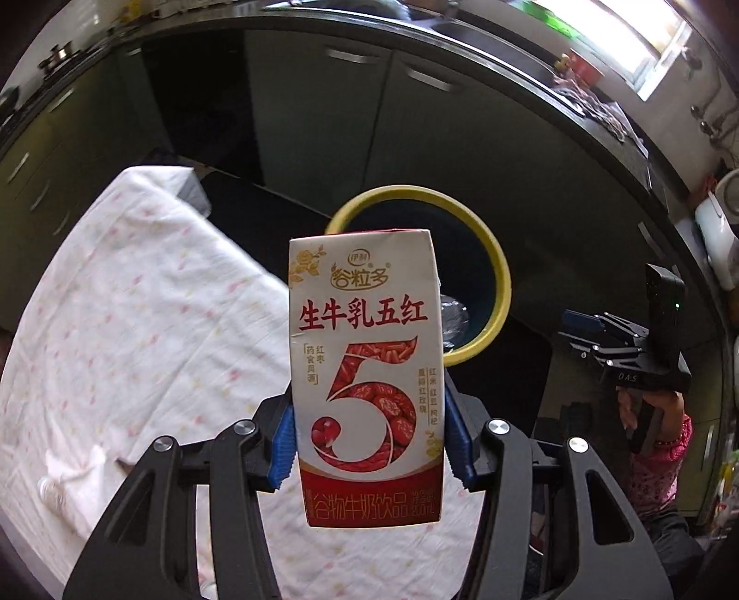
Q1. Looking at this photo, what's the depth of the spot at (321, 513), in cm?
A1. Its depth is about 8.5 centimetres.

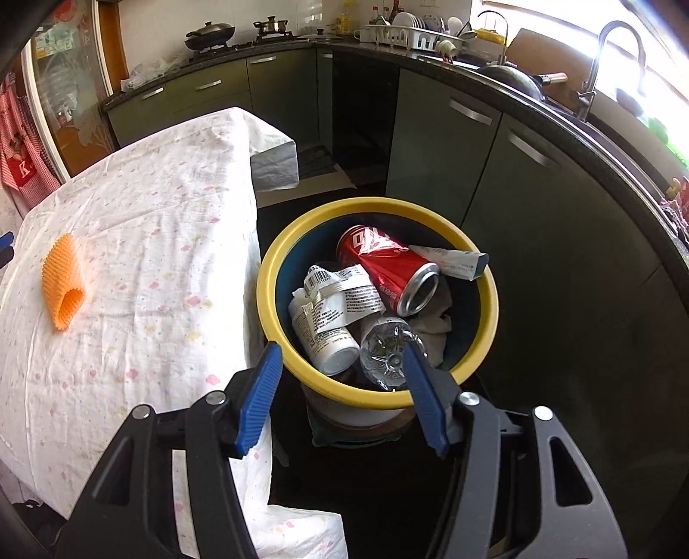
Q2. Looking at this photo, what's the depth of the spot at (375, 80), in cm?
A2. Its depth is about 73.6 centimetres.

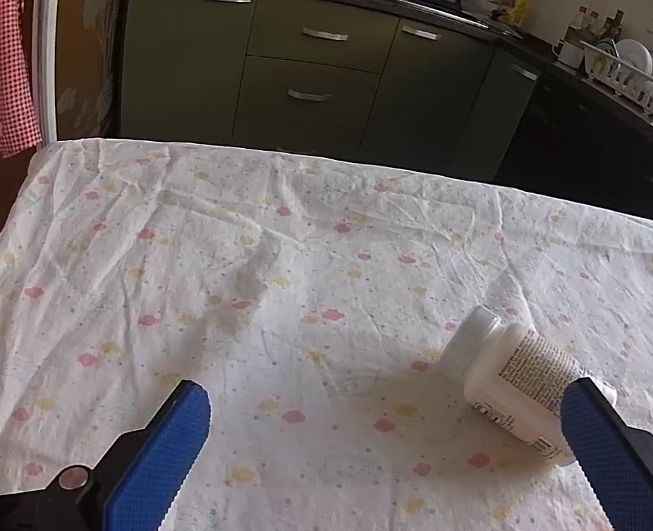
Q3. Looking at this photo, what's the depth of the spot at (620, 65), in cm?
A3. Its depth is about 110.1 centimetres.

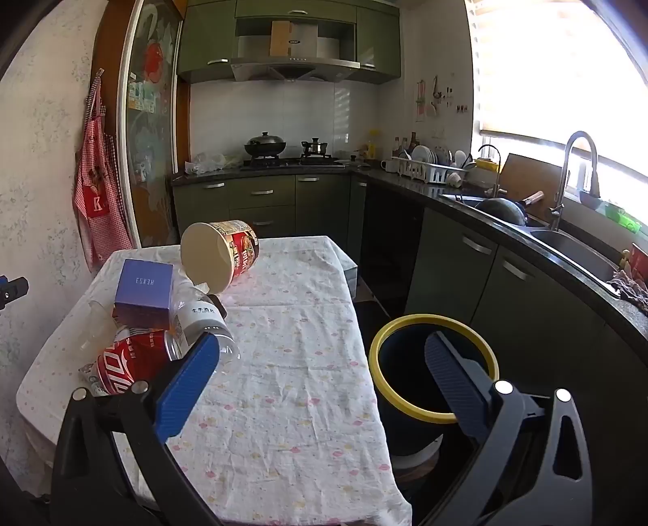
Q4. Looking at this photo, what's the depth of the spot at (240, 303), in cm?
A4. Its depth is about 41.1 centimetres.

